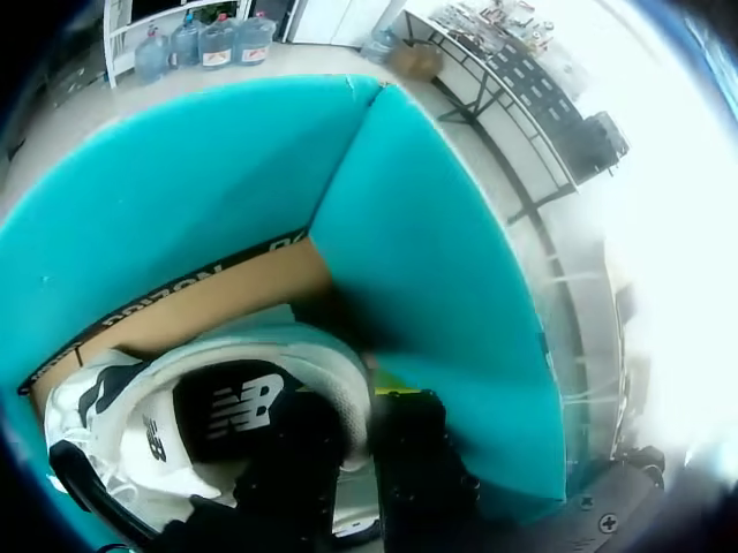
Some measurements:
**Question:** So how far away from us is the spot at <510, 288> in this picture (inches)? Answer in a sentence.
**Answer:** The spot at <510, 288> lies at roughly 3.1 in from the camera.

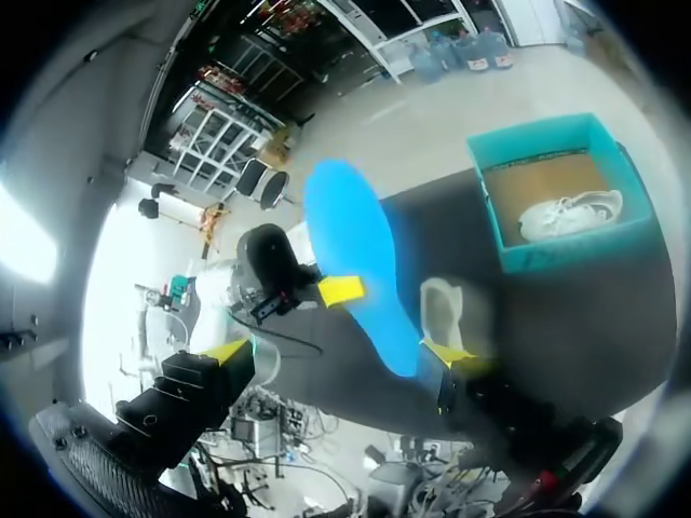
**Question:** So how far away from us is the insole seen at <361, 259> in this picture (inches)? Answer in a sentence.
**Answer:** The insole seen at <361, 259> lies at roughly 7.9 in from the camera.

